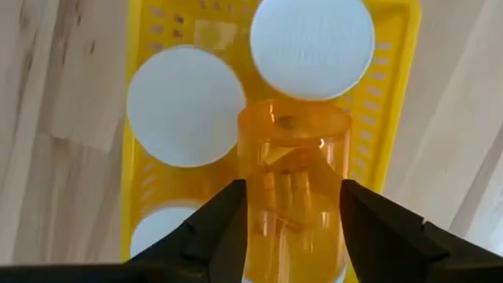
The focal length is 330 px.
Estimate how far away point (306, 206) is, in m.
0.114
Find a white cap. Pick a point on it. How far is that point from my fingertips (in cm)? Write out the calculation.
Where the fingertips would meet: pixel (299, 192), depth ≈ 10.9 cm
White cap: pixel (312, 32), depth ≈ 11.9 cm
Forward = object depth − fingertip depth = 11.9 − 10.9 = 1.0 cm
Right of the fingertips ≈ 0.6 cm
Down from the fingertips ≈ -5.6 cm
Distance = √(forward² + right² + down²) = √(1.0² + 0.6² + (-5.6)²) = 5.7 cm
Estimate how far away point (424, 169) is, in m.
0.208
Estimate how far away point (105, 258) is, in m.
0.213
